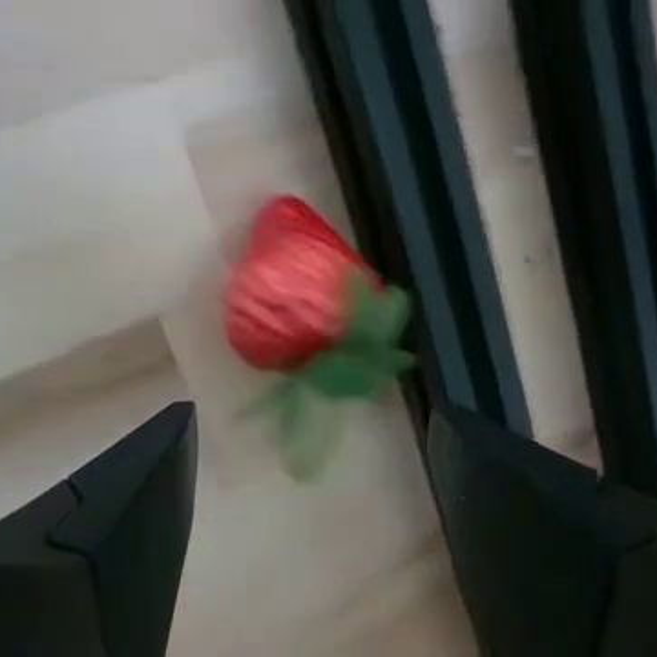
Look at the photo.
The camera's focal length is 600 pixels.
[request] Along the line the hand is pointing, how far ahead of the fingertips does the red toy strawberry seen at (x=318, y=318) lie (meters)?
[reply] 0.016 meters from the fingertips.
